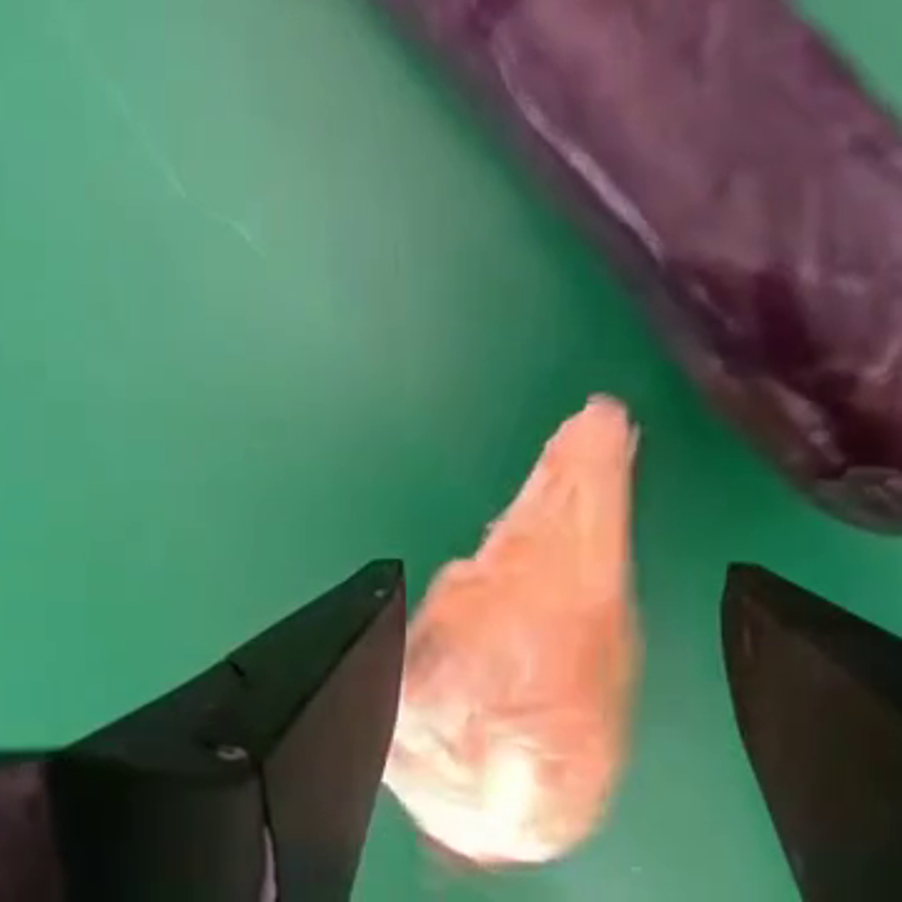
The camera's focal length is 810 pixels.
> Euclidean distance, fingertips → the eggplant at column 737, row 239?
roughly 51mm
